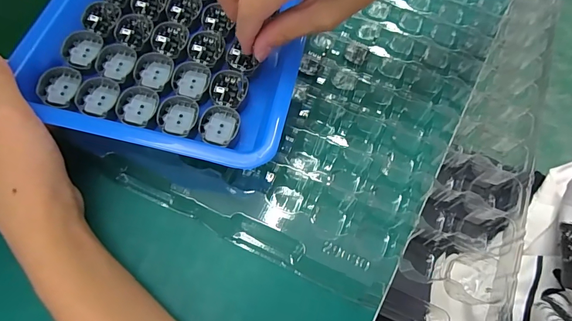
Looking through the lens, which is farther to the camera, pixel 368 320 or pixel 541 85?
pixel 541 85

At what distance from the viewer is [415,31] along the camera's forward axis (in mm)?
336

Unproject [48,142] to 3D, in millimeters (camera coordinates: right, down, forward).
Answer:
(-132, -10, 203)

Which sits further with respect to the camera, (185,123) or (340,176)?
(340,176)

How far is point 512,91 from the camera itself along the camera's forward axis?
19.40 inches

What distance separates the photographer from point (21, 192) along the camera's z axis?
0.189 metres

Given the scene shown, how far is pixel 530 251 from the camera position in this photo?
0.365 m

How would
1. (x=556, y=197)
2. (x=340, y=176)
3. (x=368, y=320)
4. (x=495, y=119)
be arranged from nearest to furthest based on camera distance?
(x=368, y=320), (x=340, y=176), (x=556, y=197), (x=495, y=119)

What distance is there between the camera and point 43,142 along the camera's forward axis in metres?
0.200

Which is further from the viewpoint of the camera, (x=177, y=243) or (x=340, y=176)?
(x=340, y=176)

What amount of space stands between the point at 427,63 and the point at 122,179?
0.265 metres

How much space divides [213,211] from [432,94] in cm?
20.1

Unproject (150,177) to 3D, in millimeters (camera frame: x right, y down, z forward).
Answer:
(-95, 12, 255)

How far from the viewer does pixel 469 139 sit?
485mm

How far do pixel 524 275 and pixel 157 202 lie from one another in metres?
0.350

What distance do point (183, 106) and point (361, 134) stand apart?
135mm

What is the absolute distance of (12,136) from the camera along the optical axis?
0.622 feet

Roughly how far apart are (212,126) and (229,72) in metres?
0.043

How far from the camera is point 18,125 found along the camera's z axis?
19.2cm

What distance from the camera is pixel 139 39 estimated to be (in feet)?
0.846

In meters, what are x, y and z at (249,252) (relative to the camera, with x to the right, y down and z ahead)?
(-0.024, 0.061, 0.241)

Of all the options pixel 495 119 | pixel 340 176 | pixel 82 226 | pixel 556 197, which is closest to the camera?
pixel 82 226

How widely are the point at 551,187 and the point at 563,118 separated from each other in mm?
1077
